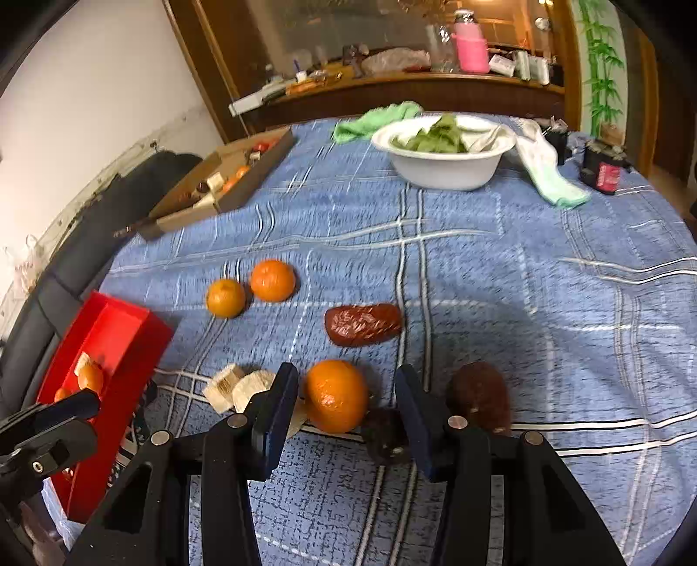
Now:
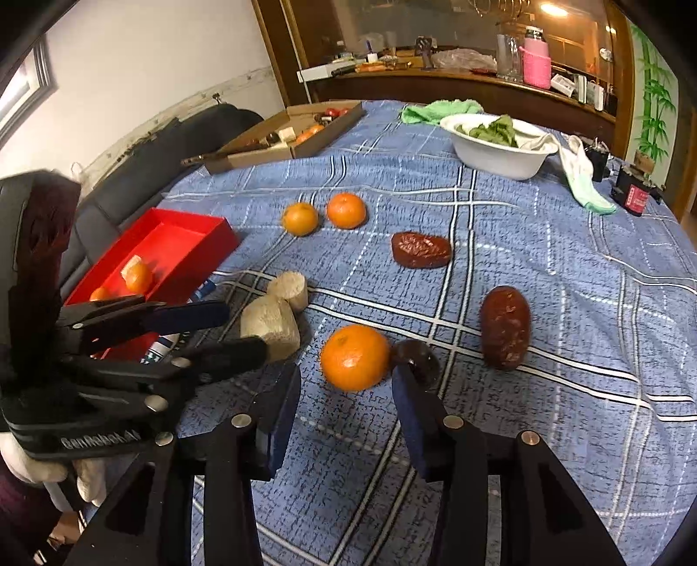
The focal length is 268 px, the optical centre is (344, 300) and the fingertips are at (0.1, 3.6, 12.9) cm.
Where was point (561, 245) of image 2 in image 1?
[540, 272]
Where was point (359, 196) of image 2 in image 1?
[285, 257]
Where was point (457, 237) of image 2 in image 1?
[406, 296]
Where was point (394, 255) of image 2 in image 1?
[331, 338]
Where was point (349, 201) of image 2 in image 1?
[271, 271]
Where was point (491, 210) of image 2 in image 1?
[446, 242]
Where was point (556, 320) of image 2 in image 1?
[543, 380]
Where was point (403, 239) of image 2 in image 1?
[336, 319]
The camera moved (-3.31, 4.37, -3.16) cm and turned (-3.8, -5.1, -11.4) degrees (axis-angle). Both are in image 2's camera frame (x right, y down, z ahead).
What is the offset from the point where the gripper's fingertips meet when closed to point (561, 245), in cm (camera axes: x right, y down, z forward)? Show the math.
In image 1: (540, 272)
Lens distortion: too large to triangulate
Depth by eye ≈ 15.6 cm
Right of the camera ≈ 17.2 cm
Down from the camera ≈ -4.3 cm
From the fingertips = (right, down, depth) - fingertips = (17.2, -4.3, 15.6) - (0.1, 3.6, 12.9) = (17.1, -7.9, 2.7) cm
If I closed now, would that point be between the fingertips? no
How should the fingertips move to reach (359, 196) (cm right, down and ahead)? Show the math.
In image 1: (285, 257)
Lens distortion: small
With the camera's turn undone = (285, 257) rotated by (3.8, 5.1, 11.4) degrees = (320, 231)
Parallax in x = 320 - 359 = -39 px
Pixels from centre = 320 - 344 = -24 px
Depth = (focal length × move right - pixels from centre × move ahead) / parallax = (268 × (-3.31) - (-24) × (-3.16)) / (-39) = (-887.08 - 75.84) / (-39) = -962.92 / (-39) = 24.7 cm
Right of the camera ≈ 1.5 cm
Down from the camera ≈ -10.2 cm
From the fingertips = (right, down, depth) - fingertips = (1.5, -10.2, 24.7) - (0.1, 3.6, 12.9) = (1.4, -13.8, 11.8) cm
If I closed now, would that point be between the fingertips? no
